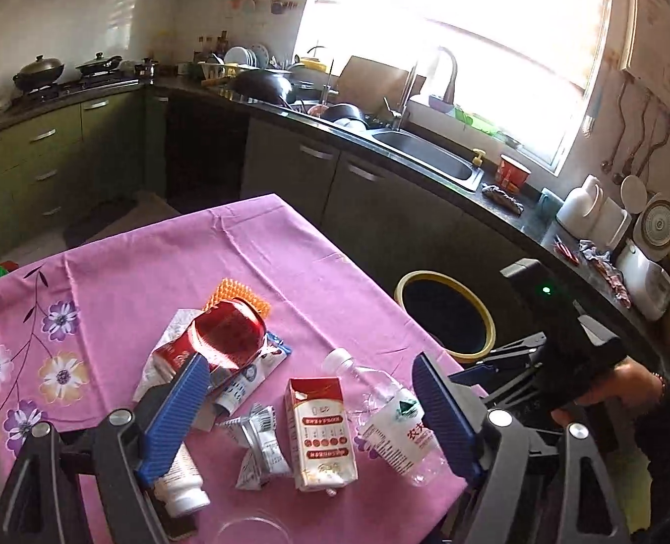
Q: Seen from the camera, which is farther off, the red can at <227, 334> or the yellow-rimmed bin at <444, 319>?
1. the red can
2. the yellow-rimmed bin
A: 2
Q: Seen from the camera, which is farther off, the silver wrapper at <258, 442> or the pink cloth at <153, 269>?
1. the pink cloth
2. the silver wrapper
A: 1
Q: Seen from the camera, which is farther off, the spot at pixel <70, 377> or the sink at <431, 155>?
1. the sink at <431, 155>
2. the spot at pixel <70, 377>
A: 1
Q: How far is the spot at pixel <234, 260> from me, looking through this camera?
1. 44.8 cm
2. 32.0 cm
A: 1
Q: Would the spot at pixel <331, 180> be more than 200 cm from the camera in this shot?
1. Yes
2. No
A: 2
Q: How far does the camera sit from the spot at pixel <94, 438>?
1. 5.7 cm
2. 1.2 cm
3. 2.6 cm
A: 1
